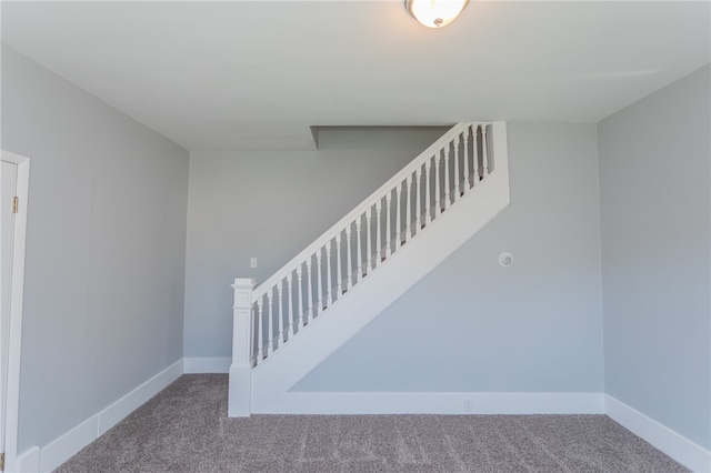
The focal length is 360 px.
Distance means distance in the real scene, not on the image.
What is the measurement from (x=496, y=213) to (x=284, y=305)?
7.40 ft

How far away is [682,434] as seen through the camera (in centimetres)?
229

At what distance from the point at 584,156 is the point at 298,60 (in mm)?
2528

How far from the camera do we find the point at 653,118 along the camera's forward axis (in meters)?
2.52

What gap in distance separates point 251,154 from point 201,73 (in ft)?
6.00

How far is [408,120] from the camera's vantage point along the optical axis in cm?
305

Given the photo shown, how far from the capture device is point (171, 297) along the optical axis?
3.71m

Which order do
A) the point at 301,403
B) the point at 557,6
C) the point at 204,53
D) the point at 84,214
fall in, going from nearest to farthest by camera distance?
the point at 557,6, the point at 204,53, the point at 84,214, the point at 301,403

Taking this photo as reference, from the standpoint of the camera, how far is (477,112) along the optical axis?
2.89m

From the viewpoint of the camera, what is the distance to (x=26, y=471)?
2012 millimetres

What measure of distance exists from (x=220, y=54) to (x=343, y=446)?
2.58 meters

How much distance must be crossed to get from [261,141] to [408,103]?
1.64 meters

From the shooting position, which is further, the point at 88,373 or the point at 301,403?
the point at 301,403

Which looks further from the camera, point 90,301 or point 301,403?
point 301,403

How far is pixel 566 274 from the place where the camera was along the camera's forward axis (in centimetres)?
304

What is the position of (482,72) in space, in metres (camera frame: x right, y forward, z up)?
(0.78, 2.22, 1.01)

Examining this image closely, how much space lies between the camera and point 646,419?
2.56 m

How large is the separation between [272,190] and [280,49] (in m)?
2.20

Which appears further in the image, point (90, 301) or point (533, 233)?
point (533, 233)

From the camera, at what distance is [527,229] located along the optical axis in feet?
10.1

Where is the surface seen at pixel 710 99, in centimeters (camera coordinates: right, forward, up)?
(207, 211, 80)

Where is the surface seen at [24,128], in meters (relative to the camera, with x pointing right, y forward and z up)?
(-1.85, 2.03, 0.61)

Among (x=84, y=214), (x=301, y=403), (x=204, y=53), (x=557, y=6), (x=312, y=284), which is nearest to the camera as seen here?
(x=557, y=6)
